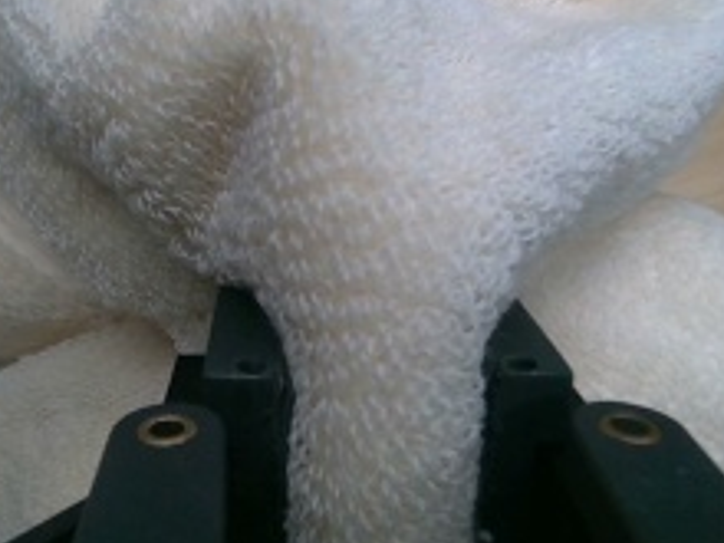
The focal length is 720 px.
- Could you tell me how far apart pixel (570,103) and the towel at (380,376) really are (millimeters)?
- 43 millimeters
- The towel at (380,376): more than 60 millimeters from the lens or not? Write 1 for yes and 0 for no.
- 1
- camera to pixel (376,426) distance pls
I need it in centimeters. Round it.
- 8 centimeters
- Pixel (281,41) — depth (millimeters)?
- 88 millimeters
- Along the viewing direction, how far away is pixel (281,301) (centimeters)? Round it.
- 9 centimeters
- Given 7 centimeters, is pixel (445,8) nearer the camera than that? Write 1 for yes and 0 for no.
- 0
